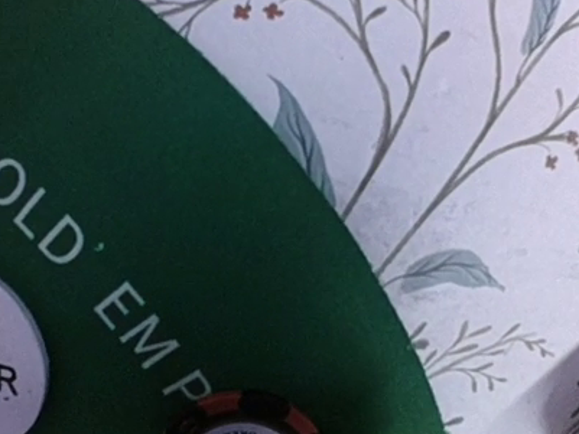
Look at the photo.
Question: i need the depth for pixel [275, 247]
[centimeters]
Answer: 10.3 cm

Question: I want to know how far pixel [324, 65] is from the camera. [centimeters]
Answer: 10.2 cm

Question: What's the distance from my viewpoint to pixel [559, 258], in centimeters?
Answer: 11.4 cm

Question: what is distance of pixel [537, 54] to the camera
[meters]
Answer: 0.108 m

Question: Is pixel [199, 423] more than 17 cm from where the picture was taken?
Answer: Nope

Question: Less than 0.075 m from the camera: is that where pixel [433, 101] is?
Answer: Nope

